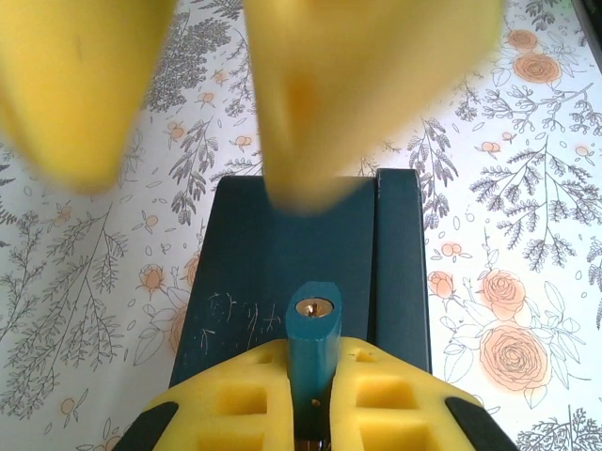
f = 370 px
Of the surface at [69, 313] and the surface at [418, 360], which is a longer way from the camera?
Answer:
the surface at [69, 313]
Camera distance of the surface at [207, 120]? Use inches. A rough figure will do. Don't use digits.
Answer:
thirteen inches
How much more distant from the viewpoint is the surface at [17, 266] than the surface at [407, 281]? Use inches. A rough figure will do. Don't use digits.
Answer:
six inches
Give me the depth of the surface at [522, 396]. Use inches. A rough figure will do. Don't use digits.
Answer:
eight inches
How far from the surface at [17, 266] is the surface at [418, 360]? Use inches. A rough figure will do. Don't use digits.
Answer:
twelve inches
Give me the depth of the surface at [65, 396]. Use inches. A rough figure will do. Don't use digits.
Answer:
nine inches
